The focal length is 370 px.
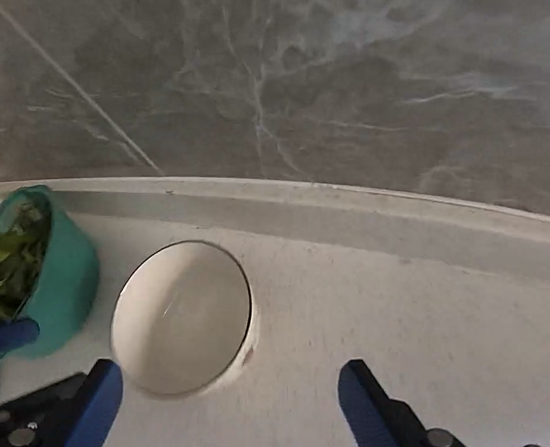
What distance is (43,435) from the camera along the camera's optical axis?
0.06 m

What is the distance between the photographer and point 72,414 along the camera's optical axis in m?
0.07

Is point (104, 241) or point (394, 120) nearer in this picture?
point (394, 120)

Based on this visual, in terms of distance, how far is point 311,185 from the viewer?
0.24 meters

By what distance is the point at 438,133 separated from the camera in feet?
0.57

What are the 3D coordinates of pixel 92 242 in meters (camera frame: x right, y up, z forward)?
(-0.203, -0.018, 0.370)

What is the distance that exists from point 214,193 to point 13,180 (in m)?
0.35

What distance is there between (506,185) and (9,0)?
31.2cm

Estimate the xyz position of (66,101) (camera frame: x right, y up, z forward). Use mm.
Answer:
(-152, 97, 232)

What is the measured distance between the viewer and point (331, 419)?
0.21 m

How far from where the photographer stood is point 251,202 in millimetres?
269

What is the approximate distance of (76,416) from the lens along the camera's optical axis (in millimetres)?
70

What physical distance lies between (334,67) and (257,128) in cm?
7.0

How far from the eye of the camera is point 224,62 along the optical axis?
0.576 ft

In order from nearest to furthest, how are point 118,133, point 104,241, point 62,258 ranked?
point 118,133, point 62,258, point 104,241

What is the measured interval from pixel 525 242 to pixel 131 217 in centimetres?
36.0

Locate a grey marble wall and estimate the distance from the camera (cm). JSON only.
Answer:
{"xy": [286, 65], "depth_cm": 16.8}

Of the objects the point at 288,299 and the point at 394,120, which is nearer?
the point at 394,120
